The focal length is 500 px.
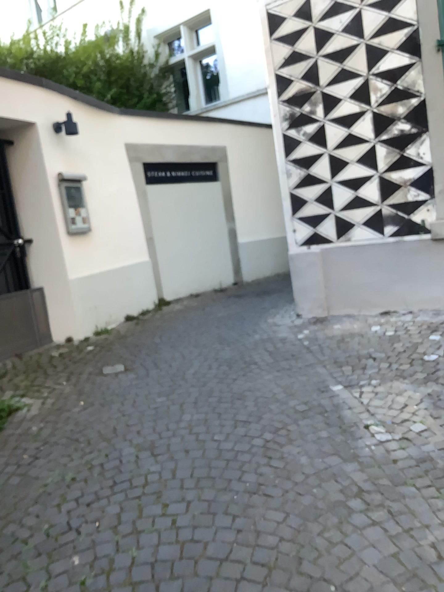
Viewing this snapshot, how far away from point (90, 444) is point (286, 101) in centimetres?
341

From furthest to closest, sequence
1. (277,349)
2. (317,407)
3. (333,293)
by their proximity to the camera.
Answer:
1. (333,293)
2. (277,349)
3. (317,407)

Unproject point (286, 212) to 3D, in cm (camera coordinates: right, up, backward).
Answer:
(64, 74, -484)

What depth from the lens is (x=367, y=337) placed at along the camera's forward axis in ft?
12.9

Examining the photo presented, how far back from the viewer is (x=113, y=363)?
4.13 metres

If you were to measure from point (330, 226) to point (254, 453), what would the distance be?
266 cm

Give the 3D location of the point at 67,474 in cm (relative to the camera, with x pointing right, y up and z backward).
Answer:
(-75, -90, -245)

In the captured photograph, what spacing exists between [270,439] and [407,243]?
2.37m

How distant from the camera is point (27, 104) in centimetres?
472

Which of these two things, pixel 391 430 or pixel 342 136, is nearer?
pixel 391 430

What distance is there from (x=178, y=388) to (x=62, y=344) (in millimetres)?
1854

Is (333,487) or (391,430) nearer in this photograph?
(333,487)

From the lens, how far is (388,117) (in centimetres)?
407

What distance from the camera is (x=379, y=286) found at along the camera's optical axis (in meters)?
4.41

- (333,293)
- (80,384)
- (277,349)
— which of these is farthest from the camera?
(333,293)

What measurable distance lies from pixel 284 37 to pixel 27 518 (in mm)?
4234

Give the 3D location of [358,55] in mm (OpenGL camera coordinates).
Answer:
(1130, 1923, -4105)

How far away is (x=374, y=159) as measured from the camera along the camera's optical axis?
420 centimetres

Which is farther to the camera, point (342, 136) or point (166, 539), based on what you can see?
point (342, 136)

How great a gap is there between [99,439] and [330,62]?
3521 mm

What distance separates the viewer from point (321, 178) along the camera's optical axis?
4.52 metres

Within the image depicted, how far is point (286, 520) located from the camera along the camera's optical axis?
1.96 m

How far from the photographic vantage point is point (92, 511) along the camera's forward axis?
2.13 meters
